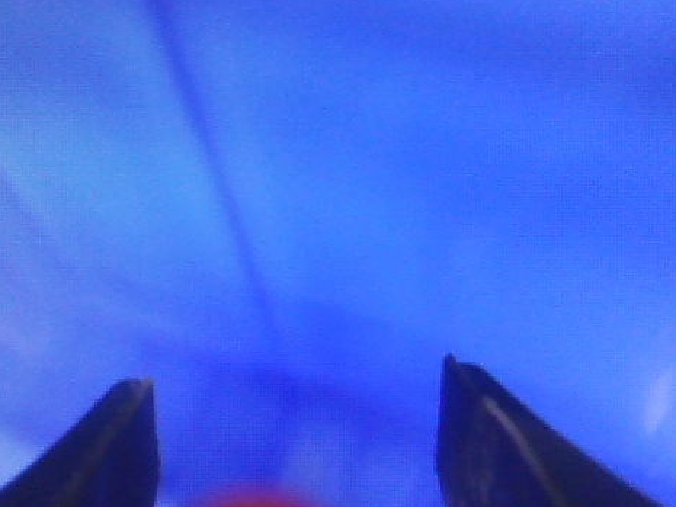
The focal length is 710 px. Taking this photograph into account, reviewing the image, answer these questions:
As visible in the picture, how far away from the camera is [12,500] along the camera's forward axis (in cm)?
7.8

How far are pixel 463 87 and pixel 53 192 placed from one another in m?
0.107

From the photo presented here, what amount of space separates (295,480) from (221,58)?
0.389 feet

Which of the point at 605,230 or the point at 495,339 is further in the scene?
the point at 495,339

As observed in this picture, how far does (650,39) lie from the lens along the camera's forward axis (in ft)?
0.331

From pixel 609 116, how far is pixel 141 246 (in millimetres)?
115

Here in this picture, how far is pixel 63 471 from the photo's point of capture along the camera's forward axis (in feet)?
0.275

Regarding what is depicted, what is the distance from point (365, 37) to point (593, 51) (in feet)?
0.111

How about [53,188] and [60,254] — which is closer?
[53,188]

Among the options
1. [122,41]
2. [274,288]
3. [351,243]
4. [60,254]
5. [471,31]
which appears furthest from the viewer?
[60,254]

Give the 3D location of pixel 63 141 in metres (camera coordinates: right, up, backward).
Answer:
(-0.061, 0.025, -0.155)

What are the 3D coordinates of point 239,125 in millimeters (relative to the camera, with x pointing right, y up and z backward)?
(-19, 25, -136)

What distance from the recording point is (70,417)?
0.212m

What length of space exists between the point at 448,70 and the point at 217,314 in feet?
0.345

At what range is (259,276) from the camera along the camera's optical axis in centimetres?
17.3

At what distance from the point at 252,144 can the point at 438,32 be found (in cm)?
4.6

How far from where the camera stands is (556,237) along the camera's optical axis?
0.442 feet

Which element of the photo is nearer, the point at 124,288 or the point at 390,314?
the point at 390,314

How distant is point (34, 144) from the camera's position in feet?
0.522

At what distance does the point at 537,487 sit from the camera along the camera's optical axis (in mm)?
81

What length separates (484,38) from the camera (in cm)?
10.8

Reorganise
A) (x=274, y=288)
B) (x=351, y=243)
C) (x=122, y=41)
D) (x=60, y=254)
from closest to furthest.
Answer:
(x=122, y=41)
(x=351, y=243)
(x=274, y=288)
(x=60, y=254)

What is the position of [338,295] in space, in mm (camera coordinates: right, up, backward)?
(0, -10, -169)
